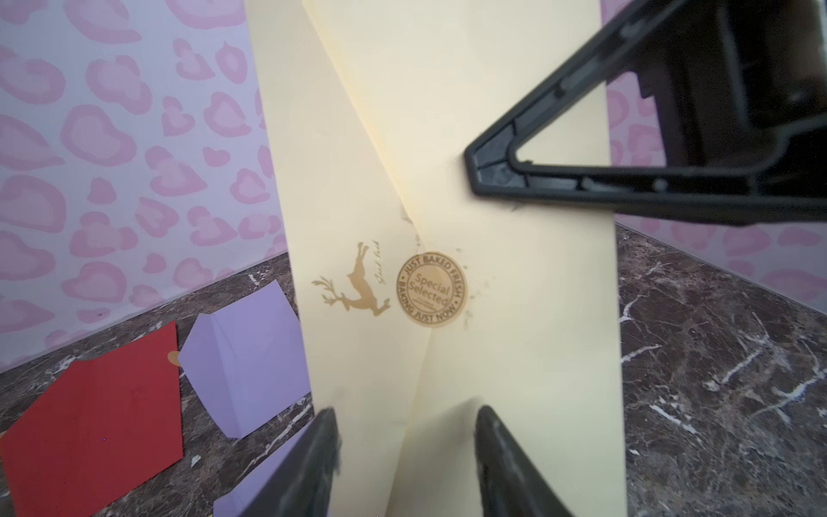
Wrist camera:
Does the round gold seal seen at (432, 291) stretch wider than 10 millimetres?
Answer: yes
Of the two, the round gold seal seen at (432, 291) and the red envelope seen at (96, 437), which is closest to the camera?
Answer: It's the round gold seal.
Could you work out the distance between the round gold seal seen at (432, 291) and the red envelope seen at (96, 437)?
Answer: I get 47.4 centimetres.
